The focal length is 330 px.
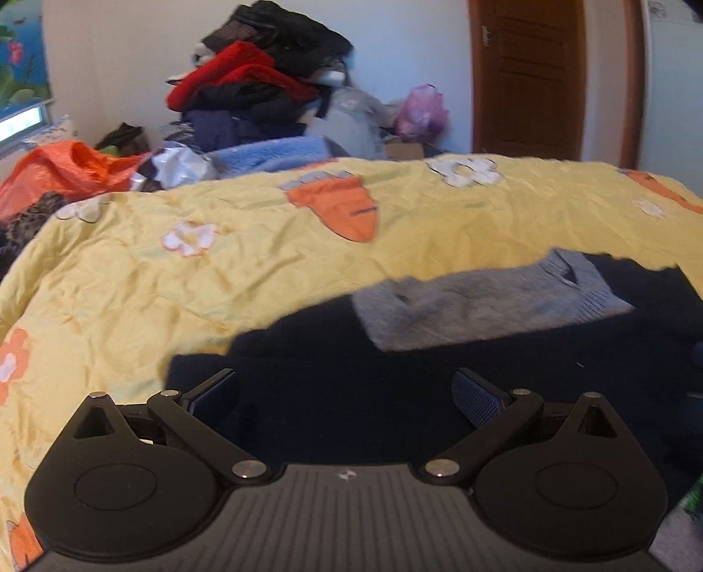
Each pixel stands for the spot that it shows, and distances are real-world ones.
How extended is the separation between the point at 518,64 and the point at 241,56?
167.7 centimetres

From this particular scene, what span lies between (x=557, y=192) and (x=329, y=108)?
1387mm

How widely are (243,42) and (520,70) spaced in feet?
5.50

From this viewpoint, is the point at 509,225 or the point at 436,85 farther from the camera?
the point at 436,85

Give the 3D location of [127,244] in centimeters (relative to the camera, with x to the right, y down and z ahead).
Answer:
(-25.4, -5.6, 31.9)

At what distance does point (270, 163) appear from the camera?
538 mm

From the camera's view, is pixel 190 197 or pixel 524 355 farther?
pixel 190 197

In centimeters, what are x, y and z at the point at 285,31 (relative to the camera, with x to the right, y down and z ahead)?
(-29.5, -127.5, 120.6)

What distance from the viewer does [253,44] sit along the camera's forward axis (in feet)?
3.74

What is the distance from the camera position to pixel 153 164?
1.685ft

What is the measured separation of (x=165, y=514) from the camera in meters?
0.04

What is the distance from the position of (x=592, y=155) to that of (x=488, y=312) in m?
2.54

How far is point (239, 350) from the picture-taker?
0.629ft

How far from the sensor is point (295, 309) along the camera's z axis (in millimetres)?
221

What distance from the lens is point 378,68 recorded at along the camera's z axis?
1667 mm

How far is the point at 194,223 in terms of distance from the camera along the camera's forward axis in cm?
32.4

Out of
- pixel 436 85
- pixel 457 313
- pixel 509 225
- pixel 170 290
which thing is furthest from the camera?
pixel 436 85

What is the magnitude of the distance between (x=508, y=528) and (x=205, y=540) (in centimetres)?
5.0

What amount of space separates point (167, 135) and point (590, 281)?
155.5 cm

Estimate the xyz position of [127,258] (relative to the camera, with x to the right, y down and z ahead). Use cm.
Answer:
(-23.1, -3.7, 29.2)

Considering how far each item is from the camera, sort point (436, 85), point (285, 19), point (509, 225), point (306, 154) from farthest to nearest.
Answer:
point (436, 85) → point (285, 19) → point (306, 154) → point (509, 225)

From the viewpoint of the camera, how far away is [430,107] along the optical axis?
1543 mm

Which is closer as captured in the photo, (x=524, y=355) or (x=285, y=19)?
(x=524, y=355)
